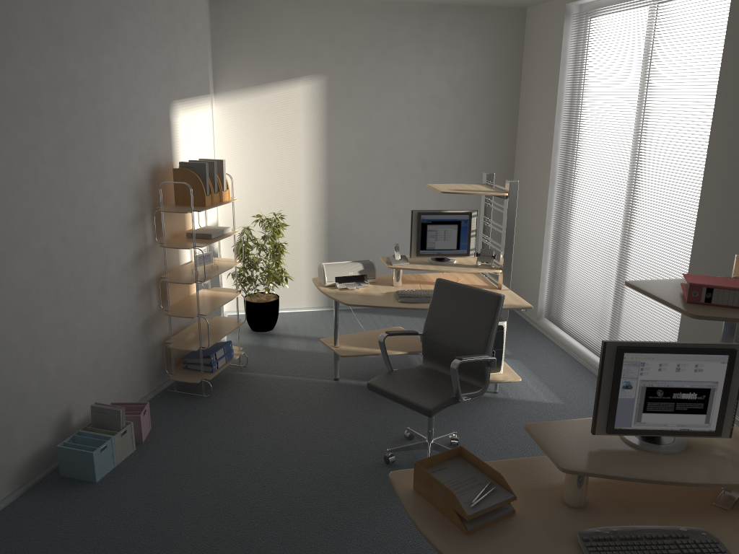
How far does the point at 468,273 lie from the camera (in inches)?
211

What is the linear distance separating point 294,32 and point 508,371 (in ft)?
11.7

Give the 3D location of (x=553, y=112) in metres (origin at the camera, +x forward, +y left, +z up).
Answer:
(5.77, -1.66, 1.48)

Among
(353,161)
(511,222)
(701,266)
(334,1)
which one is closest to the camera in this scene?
(701,266)

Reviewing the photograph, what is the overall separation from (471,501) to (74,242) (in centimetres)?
281

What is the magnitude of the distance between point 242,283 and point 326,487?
2634 millimetres

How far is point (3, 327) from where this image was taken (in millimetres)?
3343

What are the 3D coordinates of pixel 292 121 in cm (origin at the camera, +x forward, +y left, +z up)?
(608, 73, 148)

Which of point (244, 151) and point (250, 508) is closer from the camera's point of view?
point (250, 508)

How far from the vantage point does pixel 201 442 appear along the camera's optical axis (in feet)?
13.4

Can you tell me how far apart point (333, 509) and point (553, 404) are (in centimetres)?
199

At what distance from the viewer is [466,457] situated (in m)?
2.46

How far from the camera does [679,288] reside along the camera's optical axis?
7.86ft

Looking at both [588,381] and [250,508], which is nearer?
[250,508]

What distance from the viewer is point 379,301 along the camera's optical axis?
457 centimetres

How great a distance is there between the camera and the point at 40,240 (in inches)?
139

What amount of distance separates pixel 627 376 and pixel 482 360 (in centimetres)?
132

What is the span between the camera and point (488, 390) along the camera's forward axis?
4.87 m

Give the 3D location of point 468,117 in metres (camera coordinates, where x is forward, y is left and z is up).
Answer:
(6.39, -0.99, 1.60)

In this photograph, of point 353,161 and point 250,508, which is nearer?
point 250,508

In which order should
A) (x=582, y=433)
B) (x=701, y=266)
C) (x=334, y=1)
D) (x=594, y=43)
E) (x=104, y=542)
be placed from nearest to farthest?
1. (x=582, y=433)
2. (x=104, y=542)
3. (x=701, y=266)
4. (x=594, y=43)
5. (x=334, y=1)

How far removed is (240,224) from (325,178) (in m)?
0.94

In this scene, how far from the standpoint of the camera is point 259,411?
4.50 m
